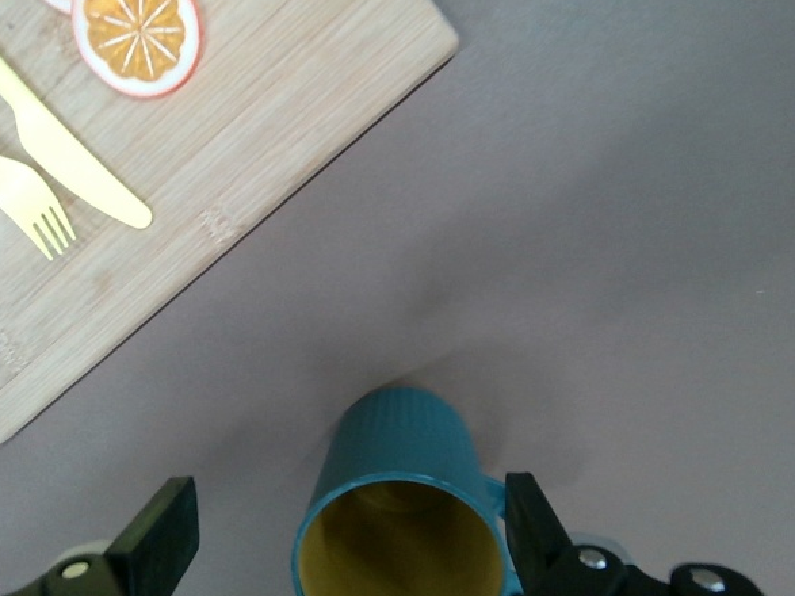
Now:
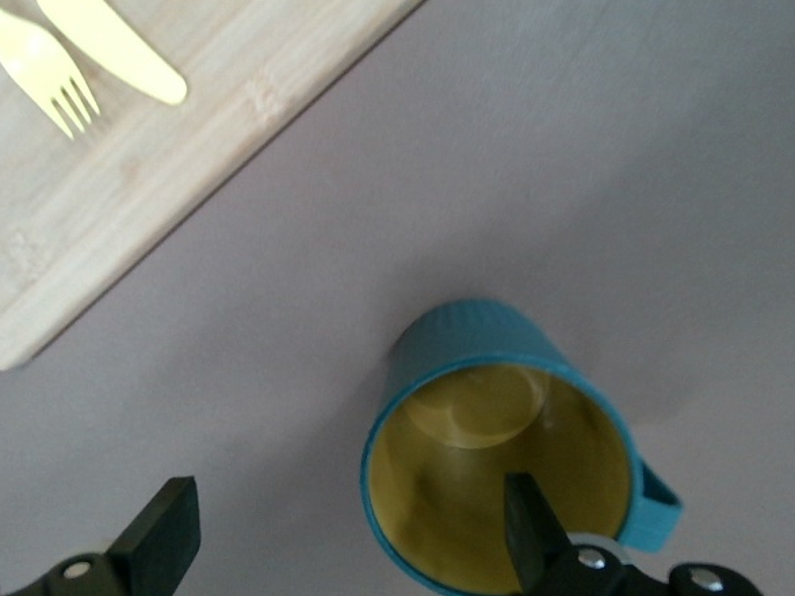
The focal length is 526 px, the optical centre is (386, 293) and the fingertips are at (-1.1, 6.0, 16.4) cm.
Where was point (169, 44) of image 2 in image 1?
[136, 177]
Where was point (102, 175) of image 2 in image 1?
[78, 285]
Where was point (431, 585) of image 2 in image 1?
out of view
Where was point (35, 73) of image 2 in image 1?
[19, 204]
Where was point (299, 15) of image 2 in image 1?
[248, 157]
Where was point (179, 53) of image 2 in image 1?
[144, 185]
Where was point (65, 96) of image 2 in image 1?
[45, 221]
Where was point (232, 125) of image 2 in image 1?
[191, 246]
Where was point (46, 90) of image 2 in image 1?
[28, 216]
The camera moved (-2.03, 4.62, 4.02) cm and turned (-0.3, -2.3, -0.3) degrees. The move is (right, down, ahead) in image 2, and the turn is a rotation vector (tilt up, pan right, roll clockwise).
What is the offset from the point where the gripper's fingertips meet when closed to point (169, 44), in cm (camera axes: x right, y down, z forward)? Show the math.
Match in image 1: (136, 177)
Lens distortion: small
Corrected for the turn = (136, 177) rotated by (0.3, 2.3, 0.3) degrees = (162, 175)
Disparity in y = 175 - 44 = 131 px
Pixels from centre = 175 - 293 = -118 px
Depth = (focal length * move down - pixels from centre * move ahead) / disparity = (526 * 4.62 - (-118) * 4.02) / 131 = (2430.12 - (-474.36)) / 131 = 2904.48 / 131 = 22.2 cm
Right of the camera ~ -9.2 cm
Down from the camera ~ -10.6 cm
Offset = (right, down, depth) - fingertips = (-9.2, -10.6, 22.2) - (-1.1, 6.0, 16.4) = (-8.1, -16.6, 5.8) cm
If I closed now, would that point be between the fingertips? no
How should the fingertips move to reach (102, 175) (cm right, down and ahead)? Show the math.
Match in image 1: (78, 285)
Lens distortion: small
Corrected for the turn = (78, 285) rotated by (0.3, 2.3, 0.3) degrees = (106, 281)
Disparity in y = 281 - 175 = 106 px
Pixels from centre = 281 - 293 = -12 px
Depth = (focal length * move down - pixels from centre * move ahead) / disparity = (526 * 4.62 - (-12) * 4.02) / 106 = (2430.12 - (-48.24)) / 106 = 2478.36 / 106 = 23.4 cm
Right of the camera ~ -12.8 cm
Down from the camera ~ -5.3 cm
Offset = (right, down, depth) - fingertips = (-12.8, -5.3, 23.4) - (-1.1, 6.0, 16.4) = (-11.7, -11.3, 7.0) cm
If I closed now, would that point be between the fingertips? no
